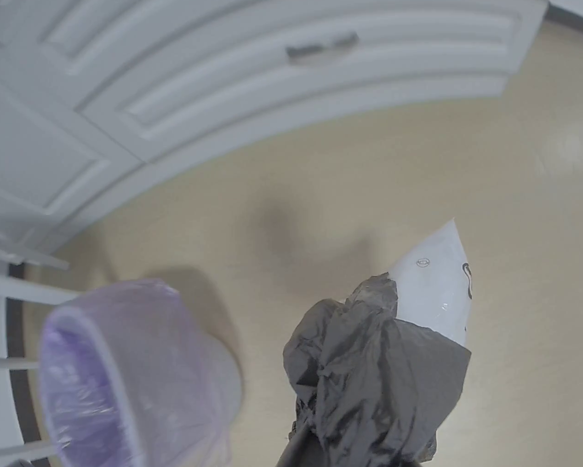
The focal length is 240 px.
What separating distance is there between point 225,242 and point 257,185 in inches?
4.83

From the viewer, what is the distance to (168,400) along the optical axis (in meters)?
0.186

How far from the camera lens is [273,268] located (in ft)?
1.315

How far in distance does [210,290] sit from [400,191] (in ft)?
1.243

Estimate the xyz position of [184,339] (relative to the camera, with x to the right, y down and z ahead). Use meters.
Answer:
(-0.128, 0.116, 0.253)

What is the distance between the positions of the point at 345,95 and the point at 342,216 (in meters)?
0.238

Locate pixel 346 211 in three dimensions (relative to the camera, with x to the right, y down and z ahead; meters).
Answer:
(0.091, -0.038, 0.397)

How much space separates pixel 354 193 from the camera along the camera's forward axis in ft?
1.324

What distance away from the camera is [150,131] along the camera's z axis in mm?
422

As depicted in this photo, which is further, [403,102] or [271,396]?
[403,102]

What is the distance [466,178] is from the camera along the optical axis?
35.4 centimetres

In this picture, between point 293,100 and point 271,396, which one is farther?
point 293,100

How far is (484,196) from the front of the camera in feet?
1.096

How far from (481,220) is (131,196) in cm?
77.7

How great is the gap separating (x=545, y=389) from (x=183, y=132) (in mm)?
802

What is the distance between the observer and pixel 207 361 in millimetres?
259

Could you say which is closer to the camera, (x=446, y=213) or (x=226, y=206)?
(x=446, y=213)

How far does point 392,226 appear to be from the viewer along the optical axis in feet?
1.197

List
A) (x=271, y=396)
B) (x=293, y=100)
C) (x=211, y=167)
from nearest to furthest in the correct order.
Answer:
(x=271, y=396) → (x=293, y=100) → (x=211, y=167)

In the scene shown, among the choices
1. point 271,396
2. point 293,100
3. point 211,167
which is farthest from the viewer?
point 211,167

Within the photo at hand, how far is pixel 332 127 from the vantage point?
1.530 feet

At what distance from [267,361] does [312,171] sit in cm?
34.0

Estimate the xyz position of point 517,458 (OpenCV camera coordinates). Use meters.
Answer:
(0.354, 0.360, 0.163)
